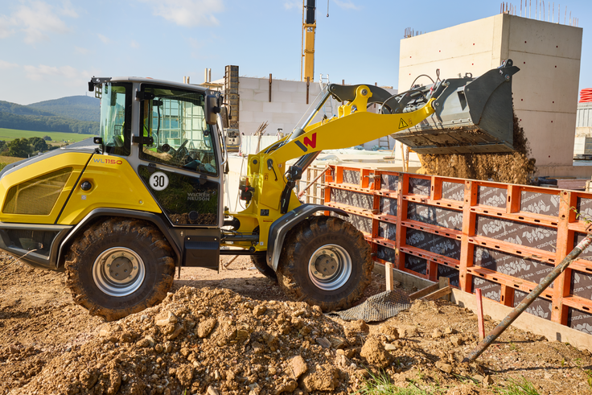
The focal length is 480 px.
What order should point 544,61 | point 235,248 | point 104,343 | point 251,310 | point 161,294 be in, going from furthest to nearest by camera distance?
point 544,61 > point 235,248 > point 161,294 > point 251,310 > point 104,343

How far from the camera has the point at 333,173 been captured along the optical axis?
29.5 ft

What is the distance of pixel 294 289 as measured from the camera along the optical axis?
5.81 metres

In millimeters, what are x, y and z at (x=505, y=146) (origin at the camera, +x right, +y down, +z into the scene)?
(2896, -706, 6739)

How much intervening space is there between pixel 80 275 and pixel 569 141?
10.7 metres

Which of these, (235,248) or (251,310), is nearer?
(251,310)

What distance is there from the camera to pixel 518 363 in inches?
178

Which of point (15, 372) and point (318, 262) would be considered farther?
point (318, 262)

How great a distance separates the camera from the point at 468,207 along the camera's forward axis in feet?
20.0

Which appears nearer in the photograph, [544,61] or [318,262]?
[318,262]

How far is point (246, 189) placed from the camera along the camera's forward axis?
20.7ft

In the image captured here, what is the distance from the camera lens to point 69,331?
4996mm

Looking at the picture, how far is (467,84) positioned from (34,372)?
19.3 ft

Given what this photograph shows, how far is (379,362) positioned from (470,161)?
4525 mm

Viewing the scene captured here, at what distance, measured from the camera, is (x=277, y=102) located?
29.0m

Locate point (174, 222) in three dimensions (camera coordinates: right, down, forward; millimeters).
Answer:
(-1418, 291, 5510)

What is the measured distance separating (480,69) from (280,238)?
679 centimetres

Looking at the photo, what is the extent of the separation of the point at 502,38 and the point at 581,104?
506 inches

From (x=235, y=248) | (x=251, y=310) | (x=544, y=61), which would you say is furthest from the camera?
(x=544, y=61)

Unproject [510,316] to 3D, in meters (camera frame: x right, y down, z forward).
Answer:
(1.81, 1.01, 4.17)

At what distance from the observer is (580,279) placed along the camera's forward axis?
4966 mm

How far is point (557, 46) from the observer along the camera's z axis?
10.4 meters

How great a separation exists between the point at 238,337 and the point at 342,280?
8.33 ft
